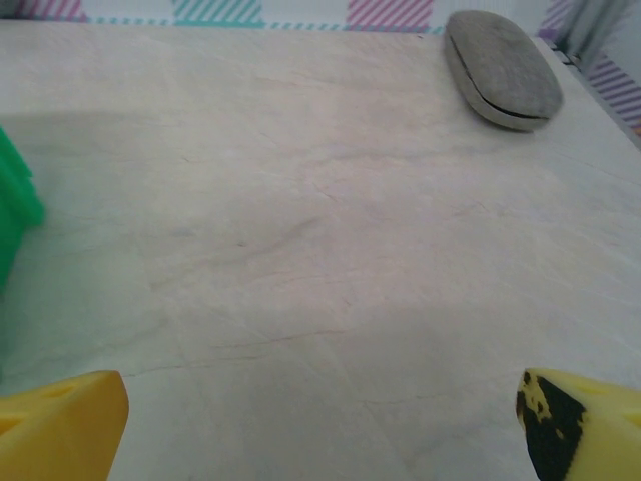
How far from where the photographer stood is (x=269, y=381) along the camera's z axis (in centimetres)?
16.6

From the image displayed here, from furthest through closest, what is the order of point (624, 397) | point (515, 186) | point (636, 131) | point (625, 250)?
point (636, 131) → point (515, 186) → point (625, 250) → point (624, 397)

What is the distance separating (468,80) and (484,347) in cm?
21.8

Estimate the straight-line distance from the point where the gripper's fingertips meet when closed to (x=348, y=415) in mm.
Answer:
76

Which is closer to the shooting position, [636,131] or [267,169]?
[267,169]

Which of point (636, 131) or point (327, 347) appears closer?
point (327, 347)

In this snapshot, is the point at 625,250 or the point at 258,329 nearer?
the point at 258,329

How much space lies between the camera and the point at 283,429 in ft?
0.507

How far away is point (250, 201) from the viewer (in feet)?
0.757

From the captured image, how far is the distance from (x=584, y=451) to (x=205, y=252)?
17.5cm

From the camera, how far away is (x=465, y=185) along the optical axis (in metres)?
0.250

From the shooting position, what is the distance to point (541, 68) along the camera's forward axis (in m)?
0.292

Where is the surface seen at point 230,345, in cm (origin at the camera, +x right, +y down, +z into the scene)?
(-3.8, 4.6, 17.5)

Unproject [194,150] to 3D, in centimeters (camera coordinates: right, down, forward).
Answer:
(-7.9, -5.9, 25.6)

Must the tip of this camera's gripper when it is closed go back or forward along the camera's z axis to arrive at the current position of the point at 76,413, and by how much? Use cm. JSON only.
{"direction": "back", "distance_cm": 1.7}

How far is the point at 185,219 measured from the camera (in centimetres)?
21.9

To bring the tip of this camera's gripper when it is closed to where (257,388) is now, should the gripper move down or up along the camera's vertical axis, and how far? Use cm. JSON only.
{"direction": "down", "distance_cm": 2.6}

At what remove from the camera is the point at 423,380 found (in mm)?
170

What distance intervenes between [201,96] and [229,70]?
43mm

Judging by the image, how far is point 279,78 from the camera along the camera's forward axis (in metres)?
0.318

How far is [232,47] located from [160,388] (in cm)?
29.7

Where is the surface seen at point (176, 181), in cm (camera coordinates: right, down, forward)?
(-8.4, -3.6, 23.8)

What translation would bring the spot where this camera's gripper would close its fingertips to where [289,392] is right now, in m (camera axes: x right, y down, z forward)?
(-0.012, 0.028, 0.071)

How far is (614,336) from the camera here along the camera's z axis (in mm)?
188

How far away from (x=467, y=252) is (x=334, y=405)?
112 millimetres

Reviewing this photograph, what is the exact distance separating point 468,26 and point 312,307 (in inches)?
11.18

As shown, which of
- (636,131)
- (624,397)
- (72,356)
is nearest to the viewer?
(624,397)
